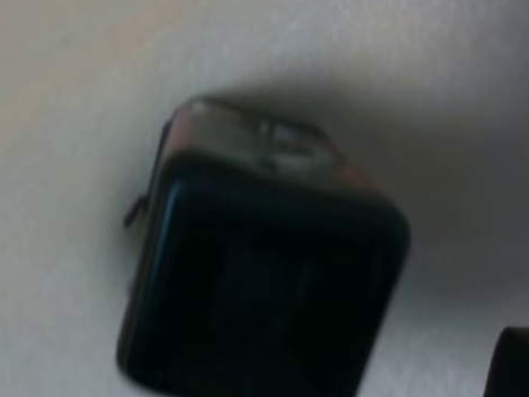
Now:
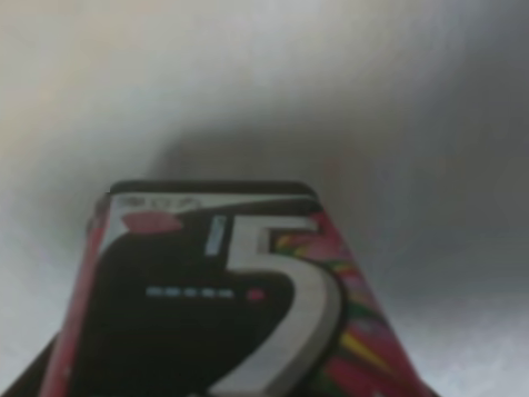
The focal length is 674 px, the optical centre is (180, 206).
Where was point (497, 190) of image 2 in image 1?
[510, 140]
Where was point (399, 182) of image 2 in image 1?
[439, 124]
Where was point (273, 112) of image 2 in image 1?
[354, 58]
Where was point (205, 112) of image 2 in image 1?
[303, 51]
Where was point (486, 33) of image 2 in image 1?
[515, 21]
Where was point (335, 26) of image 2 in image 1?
[408, 1]
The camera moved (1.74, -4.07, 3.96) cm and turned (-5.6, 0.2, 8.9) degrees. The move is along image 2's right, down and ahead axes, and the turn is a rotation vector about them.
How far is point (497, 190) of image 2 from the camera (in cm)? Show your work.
Same point in image 1: (510, 140)
Lens distortion: small
With the camera's turn undone = (510, 140) rotated by (5.6, -0.2, -8.9) degrees = (494, 22)
Shift in y = 22 - 190 = -168 px
Pixels from centre = 22 - 206 = -184 px
Depth = (focal length × move down - pixels from centre × move ahead) / shift = (674 × (-4.07) - (-184) × 3.96) / (-168) = (-2743.18 - (-728.64)) / (-168) = -2014.54 / (-168) = 12.0 cm
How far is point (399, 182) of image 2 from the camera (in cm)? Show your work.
Same point in image 1: (439, 124)
Lens distortion: small
With the camera's turn undone = (439, 124) rotated by (5.6, -0.2, -8.9) degrees = (420, 17)
Shift in y = 17 - 182 = -165 px
Pixels from centre = 17 - 206 = -189 px
Depth = (focal length × move down - pixels from centre × move ahead) / shift = (674 × (-4.07) - (-189) × 3.96) / (-165) = (-2743.18 - (-748.44)) / (-165) = -1994.74 / (-165) = 12.1 cm
